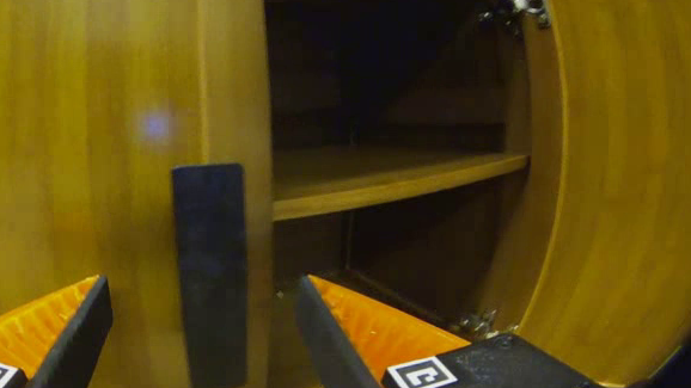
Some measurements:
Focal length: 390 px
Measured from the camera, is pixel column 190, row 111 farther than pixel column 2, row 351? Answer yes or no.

yes

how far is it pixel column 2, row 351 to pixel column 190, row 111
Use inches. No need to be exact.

5 inches

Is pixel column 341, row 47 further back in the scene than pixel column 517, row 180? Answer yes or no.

yes

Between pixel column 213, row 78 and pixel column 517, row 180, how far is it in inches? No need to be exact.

12 inches

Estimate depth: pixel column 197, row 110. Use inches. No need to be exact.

6 inches

